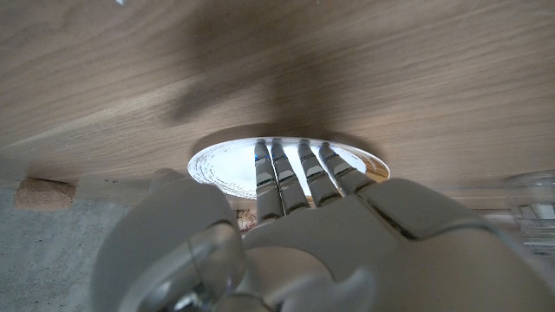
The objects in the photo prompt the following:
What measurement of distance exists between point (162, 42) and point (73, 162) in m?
0.224

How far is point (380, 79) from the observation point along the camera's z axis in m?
0.092

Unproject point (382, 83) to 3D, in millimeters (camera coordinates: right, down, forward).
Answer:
(54, -35, 95)

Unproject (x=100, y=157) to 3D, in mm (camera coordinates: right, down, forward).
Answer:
(-174, -4, 194)

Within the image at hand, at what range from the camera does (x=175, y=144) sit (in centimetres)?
16.2

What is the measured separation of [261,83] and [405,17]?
60 mm

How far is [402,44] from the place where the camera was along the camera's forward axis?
0.250 ft

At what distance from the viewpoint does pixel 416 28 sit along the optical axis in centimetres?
7.1

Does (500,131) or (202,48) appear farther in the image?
(500,131)

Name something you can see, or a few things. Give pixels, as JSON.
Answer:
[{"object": "plate", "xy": [227, 165]}]

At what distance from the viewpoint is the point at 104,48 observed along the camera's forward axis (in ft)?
0.263

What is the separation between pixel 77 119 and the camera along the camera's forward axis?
0.130 metres

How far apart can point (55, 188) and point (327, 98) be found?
40.6cm

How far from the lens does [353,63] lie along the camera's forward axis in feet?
0.276

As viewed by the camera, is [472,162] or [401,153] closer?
[401,153]

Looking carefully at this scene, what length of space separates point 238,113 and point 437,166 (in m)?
0.222

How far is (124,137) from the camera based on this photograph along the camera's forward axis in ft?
0.498

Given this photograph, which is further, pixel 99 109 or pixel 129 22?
pixel 99 109
